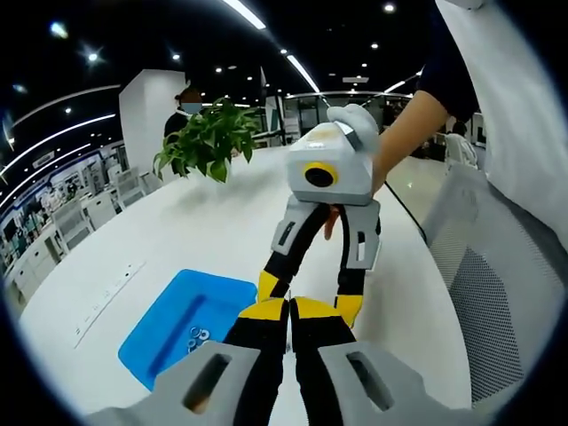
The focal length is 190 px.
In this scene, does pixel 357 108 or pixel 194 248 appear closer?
pixel 357 108

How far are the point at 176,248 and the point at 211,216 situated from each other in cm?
15.7

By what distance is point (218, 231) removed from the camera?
1.365 ft

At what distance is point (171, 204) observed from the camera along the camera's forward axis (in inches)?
25.10

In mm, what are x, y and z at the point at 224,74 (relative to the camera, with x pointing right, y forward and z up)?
(-1513, 3395, 3358)

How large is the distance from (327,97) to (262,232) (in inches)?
229.41

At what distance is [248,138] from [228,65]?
411.0cm

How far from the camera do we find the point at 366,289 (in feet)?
0.74

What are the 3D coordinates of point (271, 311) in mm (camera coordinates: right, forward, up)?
(-9, 94, -54)

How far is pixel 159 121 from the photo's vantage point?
2300 mm

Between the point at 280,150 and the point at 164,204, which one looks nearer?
the point at 164,204

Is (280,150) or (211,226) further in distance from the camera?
(280,150)

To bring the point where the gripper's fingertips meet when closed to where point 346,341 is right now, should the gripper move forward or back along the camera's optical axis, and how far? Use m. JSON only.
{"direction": "back", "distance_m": 0.058}

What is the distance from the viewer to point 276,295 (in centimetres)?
16.0

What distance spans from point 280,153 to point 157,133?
248.2 cm

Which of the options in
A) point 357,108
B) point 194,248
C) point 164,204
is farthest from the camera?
point 164,204

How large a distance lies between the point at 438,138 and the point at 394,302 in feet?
18.78

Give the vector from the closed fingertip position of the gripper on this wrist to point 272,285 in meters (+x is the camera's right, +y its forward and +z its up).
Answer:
(-0.017, 0.046, -0.006)

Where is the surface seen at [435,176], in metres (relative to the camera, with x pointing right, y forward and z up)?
(3.140, 3.028, 0.803)

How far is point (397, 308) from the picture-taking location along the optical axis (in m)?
0.19

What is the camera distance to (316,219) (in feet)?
0.60

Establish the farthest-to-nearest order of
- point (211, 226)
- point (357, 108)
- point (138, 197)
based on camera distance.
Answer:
1. point (138, 197)
2. point (211, 226)
3. point (357, 108)

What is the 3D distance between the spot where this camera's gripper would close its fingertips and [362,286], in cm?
6.1

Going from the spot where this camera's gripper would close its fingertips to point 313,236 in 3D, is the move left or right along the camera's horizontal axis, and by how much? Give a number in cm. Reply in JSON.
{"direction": "right", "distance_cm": 2.3}

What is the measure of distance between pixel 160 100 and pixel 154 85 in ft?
1.06

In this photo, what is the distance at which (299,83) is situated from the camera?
176.83 inches

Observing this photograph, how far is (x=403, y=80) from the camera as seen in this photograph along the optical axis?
376.5cm
